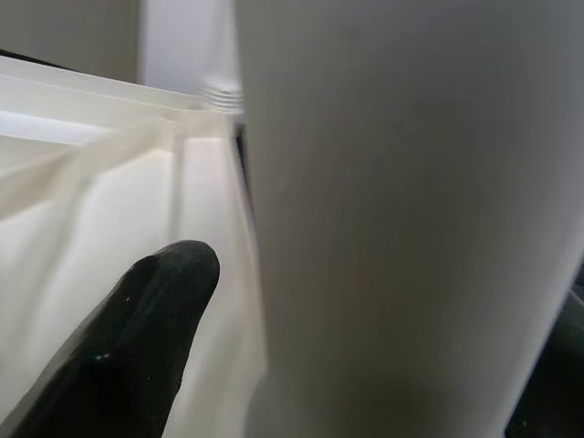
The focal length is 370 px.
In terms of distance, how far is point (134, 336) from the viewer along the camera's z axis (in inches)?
2.33

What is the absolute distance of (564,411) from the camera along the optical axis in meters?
0.067

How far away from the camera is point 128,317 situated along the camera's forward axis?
6.1cm

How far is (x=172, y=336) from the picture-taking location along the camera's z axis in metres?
0.069

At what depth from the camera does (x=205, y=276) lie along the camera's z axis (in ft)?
0.291

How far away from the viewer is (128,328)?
0.194 ft
